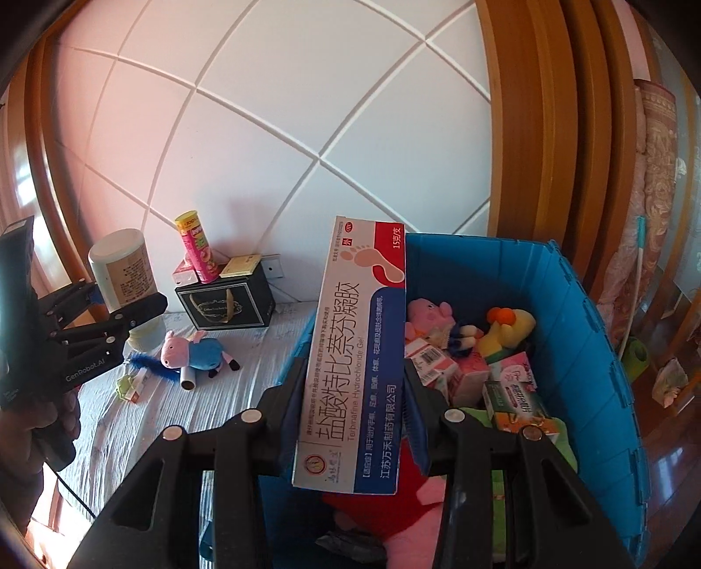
**If I'm looking through this camera, how far away is the pig toy at (x=193, y=350)? Don't use digits.**
Six hundred twenty-six millimetres

**From where the camera sits, does the point at (x=239, y=393) lie nearer than the point at (x=348, y=333)? Reply YES or NO.**
NO

**Please report the distance between the lens and the long ointment box at (x=357, y=350). Don't use digits.**
One hundred seven millimetres

**distance from camera to the point at (x=528, y=218)? Don't use digits.**
Five hundred fifty-seven millimetres

**Measure the long ointment box at (x=357, y=350) to the point at (x=136, y=350), straight line. Don't use digits.**
Two hundred fourteen millimetres

**How far is the point at (x=358, y=196) located from the pig toy at (x=193, y=350)? Don't use digits.**
Six hundred two millimetres

